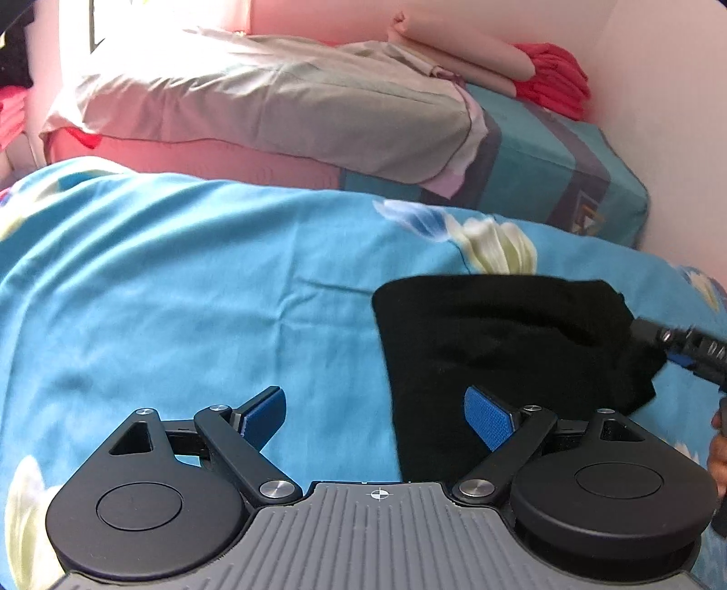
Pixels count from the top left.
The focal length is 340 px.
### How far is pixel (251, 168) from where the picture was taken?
Looks like 70.5 centimetres.

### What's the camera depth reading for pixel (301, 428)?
It's 22.5 centimetres away.

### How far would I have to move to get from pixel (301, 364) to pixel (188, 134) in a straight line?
Straight line: 67.7 centimetres.

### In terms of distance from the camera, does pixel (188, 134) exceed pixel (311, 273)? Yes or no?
Yes.

